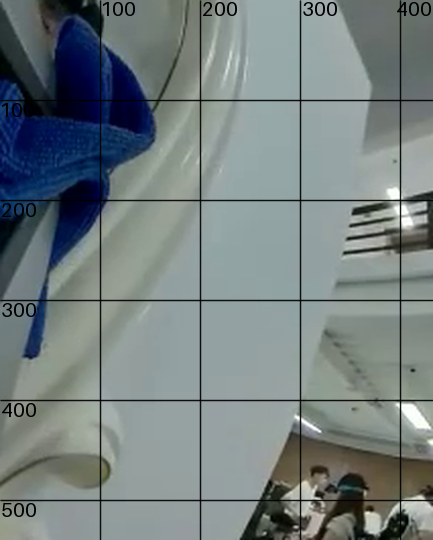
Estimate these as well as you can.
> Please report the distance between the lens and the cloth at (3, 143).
6.4 cm
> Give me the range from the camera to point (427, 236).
246.9 cm
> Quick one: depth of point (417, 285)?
216.0 cm
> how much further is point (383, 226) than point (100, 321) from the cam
280.7 cm
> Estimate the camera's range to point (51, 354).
12.1 cm
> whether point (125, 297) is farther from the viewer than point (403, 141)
No
